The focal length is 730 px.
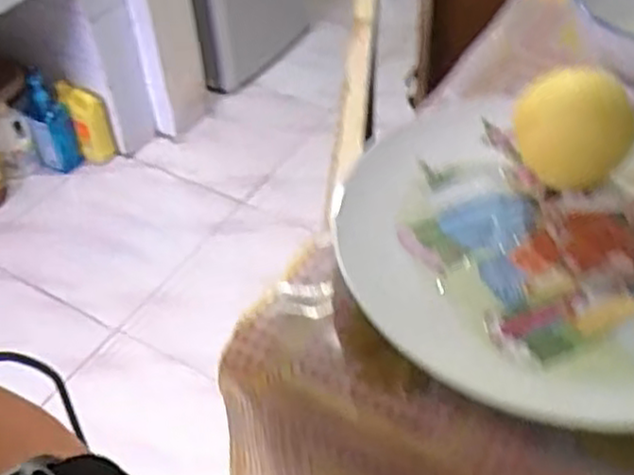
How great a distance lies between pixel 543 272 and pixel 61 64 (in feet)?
6.37

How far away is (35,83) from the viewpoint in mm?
2076

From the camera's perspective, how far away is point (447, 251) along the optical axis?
0.44 meters

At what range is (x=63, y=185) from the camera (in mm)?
2179

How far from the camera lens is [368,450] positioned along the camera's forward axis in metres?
0.39

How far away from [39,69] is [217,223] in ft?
2.29

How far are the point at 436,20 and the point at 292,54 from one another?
5.811ft

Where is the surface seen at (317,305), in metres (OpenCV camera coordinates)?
(0.000, 0.040, 0.432)

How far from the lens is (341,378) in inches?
15.60

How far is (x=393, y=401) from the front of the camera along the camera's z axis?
15.19 inches

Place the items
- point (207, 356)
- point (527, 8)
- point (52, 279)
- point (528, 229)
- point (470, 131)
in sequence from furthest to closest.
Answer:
point (52, 279) > point (207, 356) > point (527, 8) > point (470, 131) > point (528, 229)

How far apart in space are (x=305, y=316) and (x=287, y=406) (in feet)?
0.17

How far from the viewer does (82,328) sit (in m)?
1.76

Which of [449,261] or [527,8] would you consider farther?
[527,8]

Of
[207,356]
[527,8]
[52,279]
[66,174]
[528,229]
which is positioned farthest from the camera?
[66,174]

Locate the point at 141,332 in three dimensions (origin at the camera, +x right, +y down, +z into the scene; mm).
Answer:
(-410, 223, 1735)

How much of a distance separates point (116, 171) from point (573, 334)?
1.96m

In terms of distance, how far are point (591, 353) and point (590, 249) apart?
8.5cm

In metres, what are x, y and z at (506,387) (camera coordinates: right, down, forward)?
(0.095, 0.075, 0.360)

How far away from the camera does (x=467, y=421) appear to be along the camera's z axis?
1.198 ft

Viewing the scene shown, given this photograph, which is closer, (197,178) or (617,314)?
(617,314)

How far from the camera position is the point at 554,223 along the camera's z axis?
458mm

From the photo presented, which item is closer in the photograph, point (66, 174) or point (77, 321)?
point (77, 321)
